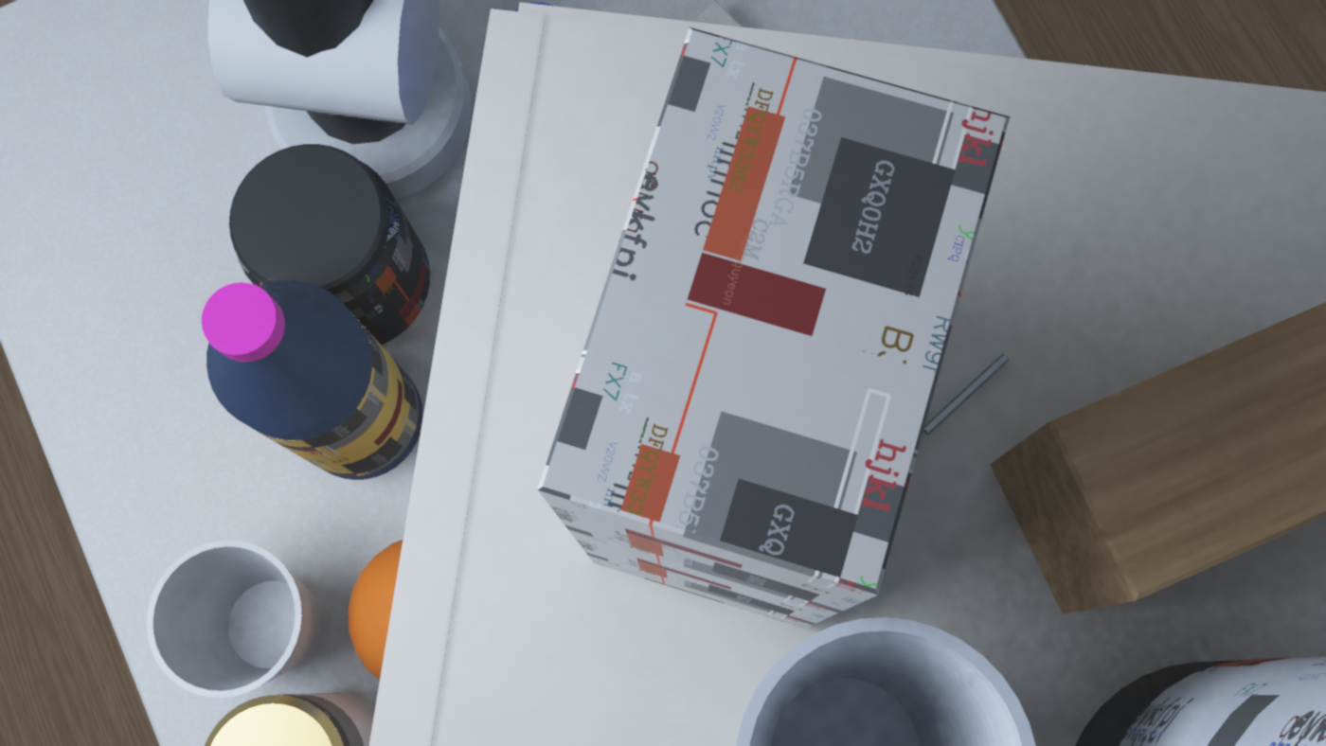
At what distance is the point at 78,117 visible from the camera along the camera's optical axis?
0.832 meters

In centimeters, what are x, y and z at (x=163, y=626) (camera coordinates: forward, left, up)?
(69.7, 24.1, -12.2)

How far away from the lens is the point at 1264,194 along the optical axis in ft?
1.441

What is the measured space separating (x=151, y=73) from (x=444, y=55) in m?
0.180

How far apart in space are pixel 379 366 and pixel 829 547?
455mm

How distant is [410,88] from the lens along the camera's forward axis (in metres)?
0.714

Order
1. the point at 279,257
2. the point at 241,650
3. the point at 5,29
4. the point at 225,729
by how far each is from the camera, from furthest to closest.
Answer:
1. the point at 5,29
2. the point at 241,650
3. the point at 279,257
4. the point at 225,729

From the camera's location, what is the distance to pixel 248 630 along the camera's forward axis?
2.509 feet

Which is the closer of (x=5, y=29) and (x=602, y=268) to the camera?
(x=602, y=268)

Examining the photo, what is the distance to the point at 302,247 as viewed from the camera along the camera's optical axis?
0.692m

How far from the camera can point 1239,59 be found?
1.719 meters

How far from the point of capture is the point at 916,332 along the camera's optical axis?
0.263 m

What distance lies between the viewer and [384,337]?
0.784 metres

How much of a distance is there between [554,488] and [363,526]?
0.544 m

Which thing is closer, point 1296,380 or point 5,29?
point 1296,380

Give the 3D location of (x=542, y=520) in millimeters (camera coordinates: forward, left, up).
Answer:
(422, 35, -43)

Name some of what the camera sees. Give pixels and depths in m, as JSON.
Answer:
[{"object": "box", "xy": [772, 331], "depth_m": 0.264}]

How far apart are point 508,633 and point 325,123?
43.2 cm
